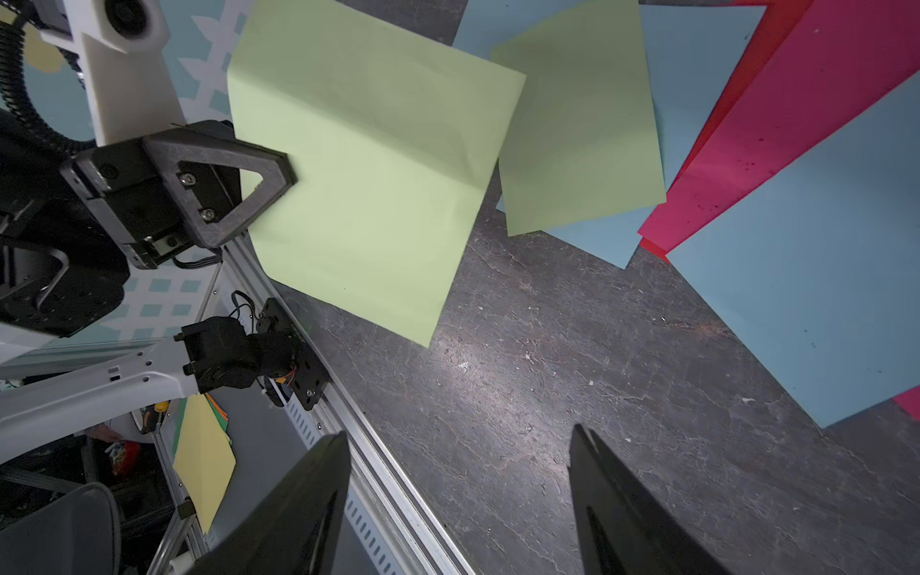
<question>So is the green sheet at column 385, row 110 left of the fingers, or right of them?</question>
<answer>left</answer>
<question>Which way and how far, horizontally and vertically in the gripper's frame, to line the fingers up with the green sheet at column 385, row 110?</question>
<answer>left 37 millimetres, then up 86 millimetres</answer>
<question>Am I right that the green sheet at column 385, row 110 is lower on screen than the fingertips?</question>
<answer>no</answer>
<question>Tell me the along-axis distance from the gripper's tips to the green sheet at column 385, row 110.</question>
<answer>125 millimetres</answer>
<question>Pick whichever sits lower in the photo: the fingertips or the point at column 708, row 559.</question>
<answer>the point at column 708, row 559</answer>
